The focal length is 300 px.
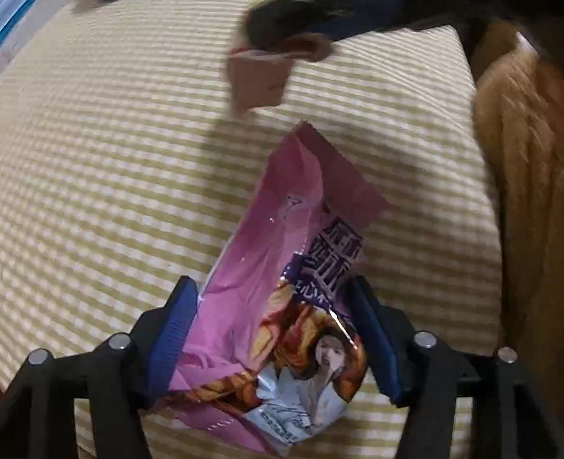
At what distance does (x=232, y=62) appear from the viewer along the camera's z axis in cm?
10.9

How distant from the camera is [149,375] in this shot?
70 mm

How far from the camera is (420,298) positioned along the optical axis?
14.4 cm

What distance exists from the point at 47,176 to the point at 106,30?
0.182 metres

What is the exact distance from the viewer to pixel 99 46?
0.701ft

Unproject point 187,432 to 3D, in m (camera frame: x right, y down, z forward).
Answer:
(-0.045, 0.101, 0.117)

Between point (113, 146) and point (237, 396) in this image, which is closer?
point (237, 396)

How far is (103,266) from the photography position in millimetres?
145

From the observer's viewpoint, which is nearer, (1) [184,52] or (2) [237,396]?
(2) [237,396]

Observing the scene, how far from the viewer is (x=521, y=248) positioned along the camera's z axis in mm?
131

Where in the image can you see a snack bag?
(276, 290)

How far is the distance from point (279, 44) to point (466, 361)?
0.126 metres

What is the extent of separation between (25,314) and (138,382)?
136 mm

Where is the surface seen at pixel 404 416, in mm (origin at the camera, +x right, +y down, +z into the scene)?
(62, 96, 122)

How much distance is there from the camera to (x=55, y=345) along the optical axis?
0.415 feet

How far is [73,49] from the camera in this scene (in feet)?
0.704

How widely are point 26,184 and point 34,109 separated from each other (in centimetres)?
8.7

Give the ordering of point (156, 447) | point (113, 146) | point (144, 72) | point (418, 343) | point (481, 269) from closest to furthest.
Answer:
point (418, 343), point (156, 447), point (481, 269), point (113, 146), point (144, 72)
